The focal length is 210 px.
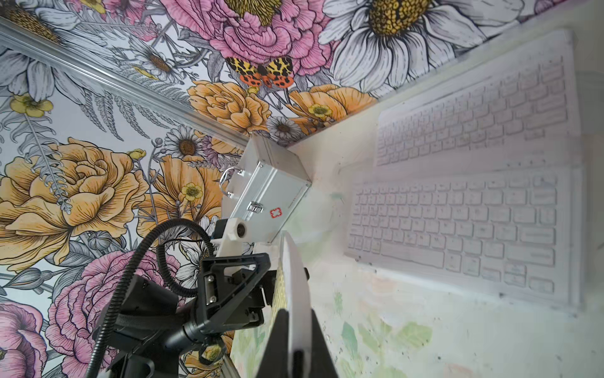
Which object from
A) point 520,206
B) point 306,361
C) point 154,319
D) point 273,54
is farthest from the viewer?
point 273,54

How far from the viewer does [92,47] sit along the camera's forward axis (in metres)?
0.53

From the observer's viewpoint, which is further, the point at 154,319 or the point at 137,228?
the point at 137,228

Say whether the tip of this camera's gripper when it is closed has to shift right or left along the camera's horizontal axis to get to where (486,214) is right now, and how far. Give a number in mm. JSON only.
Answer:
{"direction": "right", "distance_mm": 206}

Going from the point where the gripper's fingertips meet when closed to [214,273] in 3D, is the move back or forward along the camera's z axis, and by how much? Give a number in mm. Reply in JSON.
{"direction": "forward", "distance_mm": 143}

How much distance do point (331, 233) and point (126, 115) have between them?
679mm

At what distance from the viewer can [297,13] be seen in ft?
1.14

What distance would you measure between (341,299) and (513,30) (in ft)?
1.55

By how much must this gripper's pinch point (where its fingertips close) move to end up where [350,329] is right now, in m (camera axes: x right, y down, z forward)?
(0.095, 0.166, 0.279)

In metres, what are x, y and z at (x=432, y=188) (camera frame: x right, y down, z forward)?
(0.181, -0.012, 0.282)

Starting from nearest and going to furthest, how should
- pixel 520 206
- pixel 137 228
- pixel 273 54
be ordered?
pixel 520 206, pixel 273 54, pixel 137 228

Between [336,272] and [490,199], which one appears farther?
[336,272]

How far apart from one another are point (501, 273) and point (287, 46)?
0.45 m

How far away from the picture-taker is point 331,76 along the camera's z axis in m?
0.45

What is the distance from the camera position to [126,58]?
537mm

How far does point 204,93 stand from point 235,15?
282 mm

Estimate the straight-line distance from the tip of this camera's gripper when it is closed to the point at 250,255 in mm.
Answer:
152

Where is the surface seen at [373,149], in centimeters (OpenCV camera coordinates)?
(15.8, -9.2, 43.4)

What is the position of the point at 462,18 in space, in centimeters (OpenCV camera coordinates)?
(23.9, -24.1, 30.5)

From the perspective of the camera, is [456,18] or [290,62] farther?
[290,62]

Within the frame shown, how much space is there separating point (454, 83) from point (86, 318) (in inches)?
37.69

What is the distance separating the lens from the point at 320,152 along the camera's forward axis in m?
0.59

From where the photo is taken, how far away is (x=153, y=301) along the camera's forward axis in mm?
258

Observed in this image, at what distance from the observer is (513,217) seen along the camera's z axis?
212 millimetres

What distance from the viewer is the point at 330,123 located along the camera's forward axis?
0.61 metres

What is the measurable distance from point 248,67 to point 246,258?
417 millimetres

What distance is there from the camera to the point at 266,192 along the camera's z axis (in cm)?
55.5
